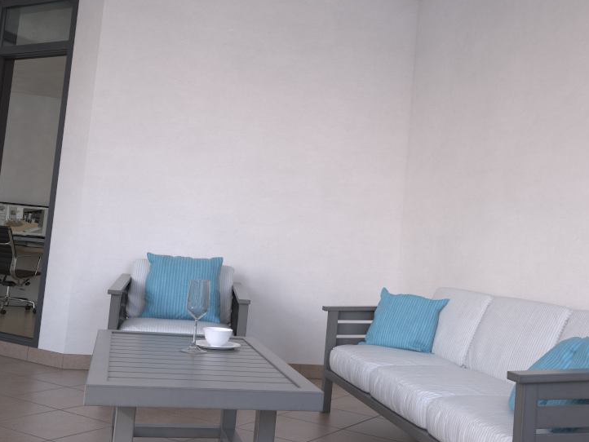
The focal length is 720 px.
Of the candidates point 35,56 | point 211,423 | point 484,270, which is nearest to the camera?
point 211,423

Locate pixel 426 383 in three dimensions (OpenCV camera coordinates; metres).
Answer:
(0.55, 0.67, 3.01)

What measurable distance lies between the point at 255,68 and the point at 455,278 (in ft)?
6.75

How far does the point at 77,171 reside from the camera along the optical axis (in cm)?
493

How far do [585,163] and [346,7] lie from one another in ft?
8.65

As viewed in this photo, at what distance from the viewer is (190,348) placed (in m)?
2.91

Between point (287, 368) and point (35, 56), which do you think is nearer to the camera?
point (287, 368)

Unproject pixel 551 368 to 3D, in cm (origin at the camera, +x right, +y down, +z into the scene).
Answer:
(86, 49, 241)

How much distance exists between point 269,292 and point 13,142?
5619mm

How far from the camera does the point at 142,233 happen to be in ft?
16.3

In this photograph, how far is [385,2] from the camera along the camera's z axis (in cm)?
541

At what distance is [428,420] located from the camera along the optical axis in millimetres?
2754

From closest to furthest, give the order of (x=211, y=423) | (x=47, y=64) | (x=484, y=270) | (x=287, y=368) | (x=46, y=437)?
(x=287, y=368), (x=46, y=437), (x=211, y=423), (x=484, y=270), (x=47, y=64)

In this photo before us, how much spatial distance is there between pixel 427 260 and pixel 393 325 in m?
0.99

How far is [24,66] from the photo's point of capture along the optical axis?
779 cm

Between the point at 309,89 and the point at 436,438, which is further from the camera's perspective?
the point at 309,89

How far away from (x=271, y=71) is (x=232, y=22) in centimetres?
44

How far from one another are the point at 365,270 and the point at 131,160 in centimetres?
185

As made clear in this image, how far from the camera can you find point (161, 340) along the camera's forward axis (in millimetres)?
3170

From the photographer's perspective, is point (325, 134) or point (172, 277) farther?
point (325, 134)

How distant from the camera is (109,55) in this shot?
16.2ft

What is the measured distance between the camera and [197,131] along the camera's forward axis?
16.6 feet

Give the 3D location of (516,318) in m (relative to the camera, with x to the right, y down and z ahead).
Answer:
(1.02, 0.45, 3.30)
